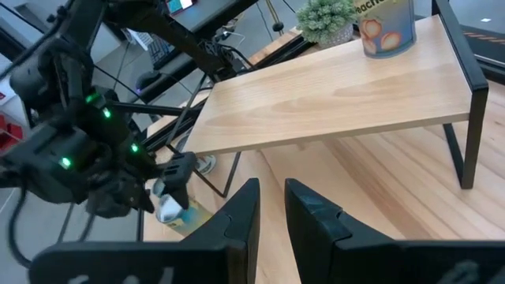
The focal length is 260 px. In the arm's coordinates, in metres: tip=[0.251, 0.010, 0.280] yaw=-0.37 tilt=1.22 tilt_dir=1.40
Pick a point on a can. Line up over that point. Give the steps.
Can: pixel (387, 20)
Spot straight below the gripper: below the picture
Error right in the picture ≈ 0.131 m
Error up in the picture ≈ 0.270 m
Picture right, in the arm's axes = (cos(yaw), sin(yaw)) = (cos(-0.37), sin(-0.37)) = (0.932, -0.362)
Picture up, in the arm's axes = (-sin(yaw), cos(yaw)) = (0.362, 0.932)
Move = error right · picture right + error up · picture up = 0.131 · (0.932, -0.362) + 0.270 · (0.362, 0.932) = (0.220, 0.204) m
Goal = tip + move = (0.251, 0.010) + (0.220, 0.204) = (0.471, 0.214) m
Length of the move = √(0.220² + 0.204²) = 0.300 m
Lined up before moving (within 0.02 m)? 0.300 ≥ 0.02, so no
